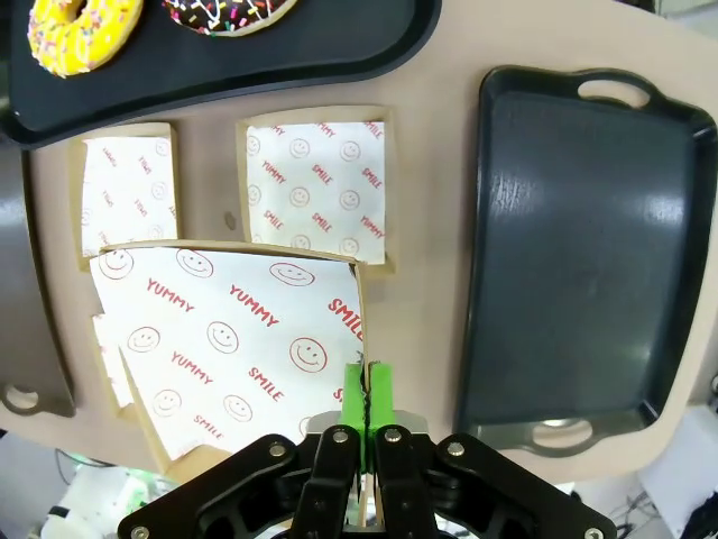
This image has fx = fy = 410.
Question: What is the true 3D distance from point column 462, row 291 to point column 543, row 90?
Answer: 206 mm.

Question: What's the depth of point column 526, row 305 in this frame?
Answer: 383 mm.

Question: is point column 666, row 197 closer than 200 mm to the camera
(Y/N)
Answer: N.

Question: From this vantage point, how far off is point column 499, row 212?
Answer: 355 mm.

